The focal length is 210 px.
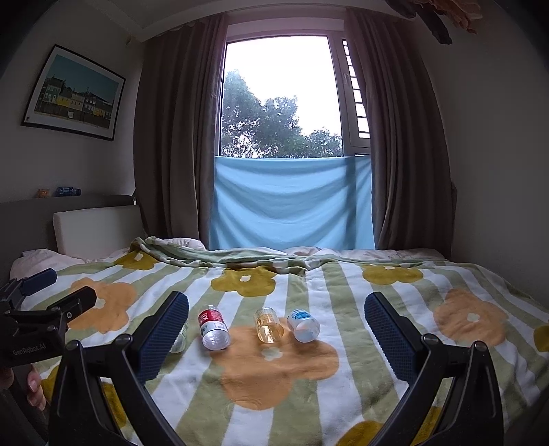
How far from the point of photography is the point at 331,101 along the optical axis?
3.831 ft

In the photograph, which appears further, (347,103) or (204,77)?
(347,103)

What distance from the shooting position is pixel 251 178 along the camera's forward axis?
1268mm

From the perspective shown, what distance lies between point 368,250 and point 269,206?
0.637 metres

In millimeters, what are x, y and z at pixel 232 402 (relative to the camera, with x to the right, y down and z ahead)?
(-67, 277, 253)

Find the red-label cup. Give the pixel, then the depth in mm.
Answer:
(212, 325), 399 mm

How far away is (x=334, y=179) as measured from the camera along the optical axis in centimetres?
126.7

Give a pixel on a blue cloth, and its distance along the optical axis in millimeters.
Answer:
(291, 202), 1291 millimeters

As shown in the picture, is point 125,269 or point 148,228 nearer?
point 125,269

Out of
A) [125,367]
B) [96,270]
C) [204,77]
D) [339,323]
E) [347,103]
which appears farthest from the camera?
[347,103]

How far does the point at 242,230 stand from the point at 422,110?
4.566 ft

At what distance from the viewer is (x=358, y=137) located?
1189 mm

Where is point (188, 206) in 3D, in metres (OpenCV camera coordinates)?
(-0.487, -0.143, 1.142)

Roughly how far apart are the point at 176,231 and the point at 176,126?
621mm

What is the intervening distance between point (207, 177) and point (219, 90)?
0.570 m

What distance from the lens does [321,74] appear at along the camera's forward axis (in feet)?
3.655

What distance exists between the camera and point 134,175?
3.586ft

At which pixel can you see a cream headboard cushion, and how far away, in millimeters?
(93,229), 790 millimeters

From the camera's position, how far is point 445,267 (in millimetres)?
608

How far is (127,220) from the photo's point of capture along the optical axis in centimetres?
103.6

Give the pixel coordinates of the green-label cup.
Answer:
(180,338)
